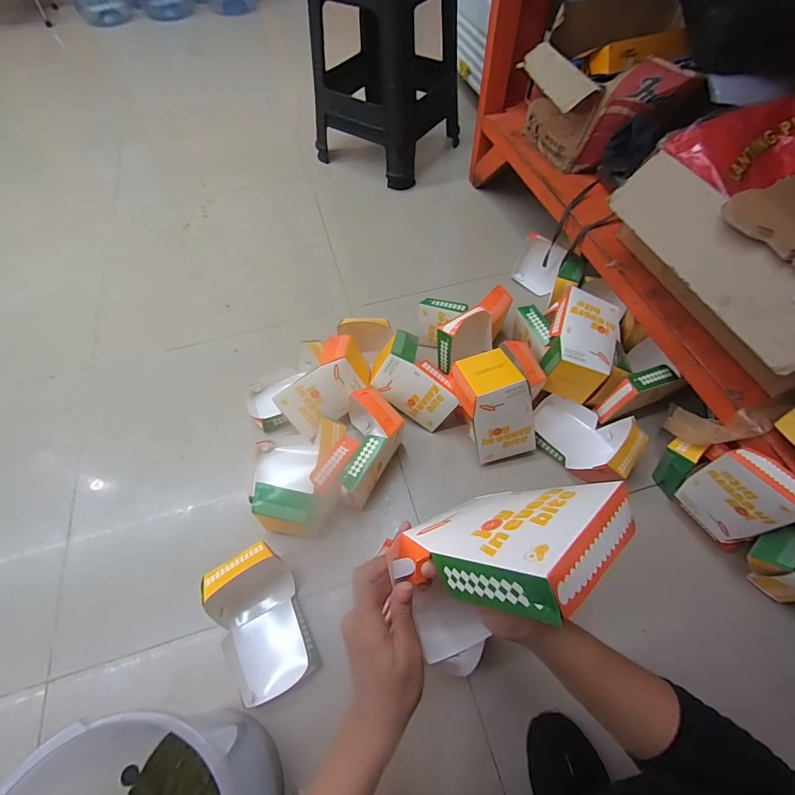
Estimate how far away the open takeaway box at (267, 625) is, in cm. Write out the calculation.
Edges: (234, 556), (289, 690)
Actual size ≈ 21.2 cm
Size in pixels = √((289 - 234)² + (690 - 556)²) = 145 px
Focal length ≈ 390 px
Depth = focal length · actual size / size in pixels = 390 · 21.2 / 145 = 57.0 cm
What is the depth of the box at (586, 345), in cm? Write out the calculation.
Edges: (580, 289), (580, 404)
Actual size ≈ 21.9 cm
Size in pixels = 404 - 289 = 115 px
Depth = focal length · actual size / size in pixels = 390 · 21.9 / 115 = 74.3 cm
